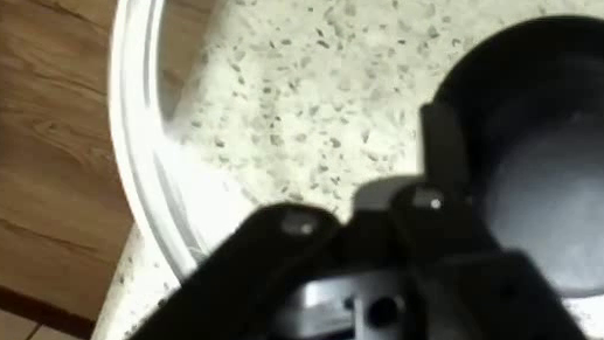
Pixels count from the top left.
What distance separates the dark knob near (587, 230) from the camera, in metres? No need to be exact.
Approximately 0.15 metres.
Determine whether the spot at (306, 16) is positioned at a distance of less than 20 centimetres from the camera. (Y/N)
N.
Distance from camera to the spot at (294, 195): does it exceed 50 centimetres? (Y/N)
N.
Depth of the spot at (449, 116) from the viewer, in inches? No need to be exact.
Approximately 6 inches.
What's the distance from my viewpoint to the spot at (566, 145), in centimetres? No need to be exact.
Approximately 14 centimetres.
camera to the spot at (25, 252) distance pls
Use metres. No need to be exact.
Approximately 1.31 metres.
